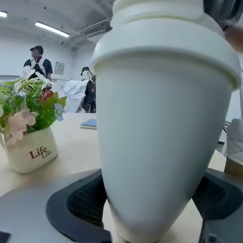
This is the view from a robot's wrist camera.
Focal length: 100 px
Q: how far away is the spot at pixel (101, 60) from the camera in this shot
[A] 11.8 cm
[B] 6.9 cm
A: B
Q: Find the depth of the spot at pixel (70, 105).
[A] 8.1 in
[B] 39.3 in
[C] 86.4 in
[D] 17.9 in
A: B
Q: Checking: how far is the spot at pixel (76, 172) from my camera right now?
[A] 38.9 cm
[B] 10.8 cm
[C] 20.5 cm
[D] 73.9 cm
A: C
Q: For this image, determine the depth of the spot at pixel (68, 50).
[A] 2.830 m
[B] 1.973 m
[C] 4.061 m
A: C
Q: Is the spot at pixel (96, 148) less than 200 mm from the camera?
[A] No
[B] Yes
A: A
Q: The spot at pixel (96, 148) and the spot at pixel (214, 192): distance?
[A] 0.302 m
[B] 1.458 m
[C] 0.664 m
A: A
